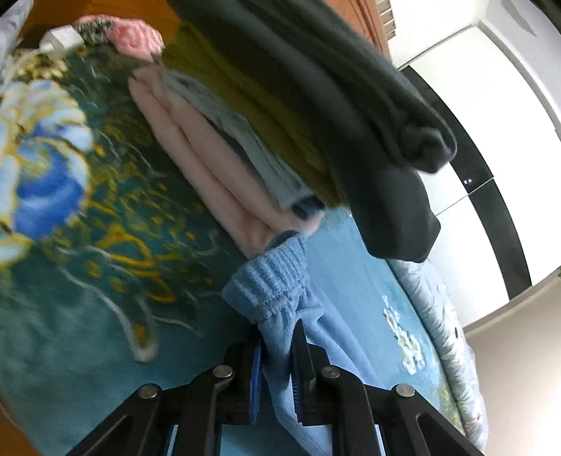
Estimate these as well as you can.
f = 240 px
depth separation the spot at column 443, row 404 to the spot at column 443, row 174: 105.2 centimeters.
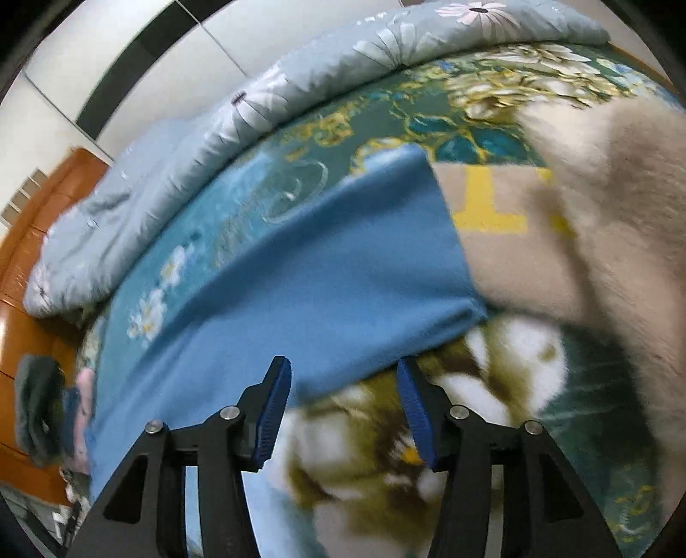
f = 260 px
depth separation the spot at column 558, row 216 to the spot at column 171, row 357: 11.1 centimeters.
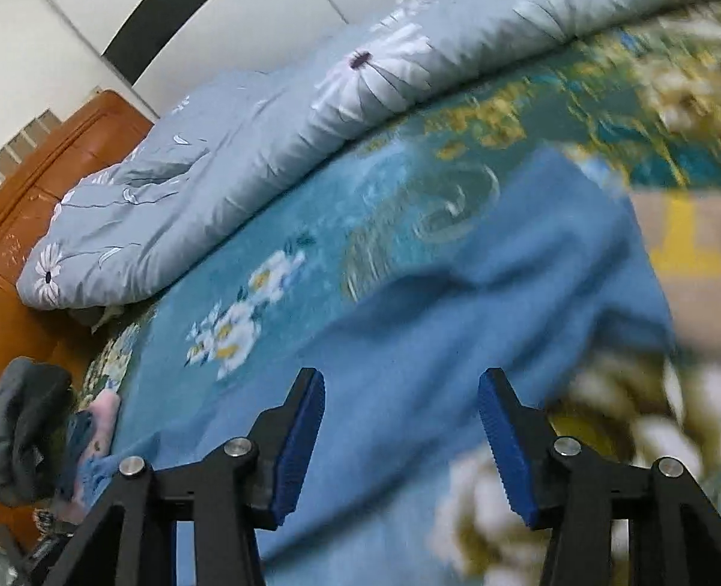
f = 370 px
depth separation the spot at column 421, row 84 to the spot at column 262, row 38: 95.2 centimeters.
